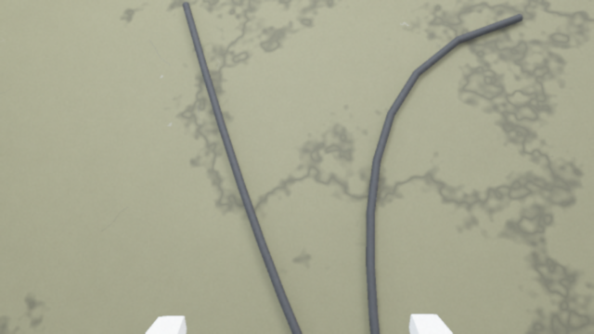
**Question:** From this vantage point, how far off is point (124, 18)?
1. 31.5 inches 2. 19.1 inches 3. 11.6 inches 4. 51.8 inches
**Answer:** 3

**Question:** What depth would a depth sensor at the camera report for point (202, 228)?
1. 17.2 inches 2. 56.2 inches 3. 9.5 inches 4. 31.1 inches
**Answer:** 3

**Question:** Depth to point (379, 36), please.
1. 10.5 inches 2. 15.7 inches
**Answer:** 1

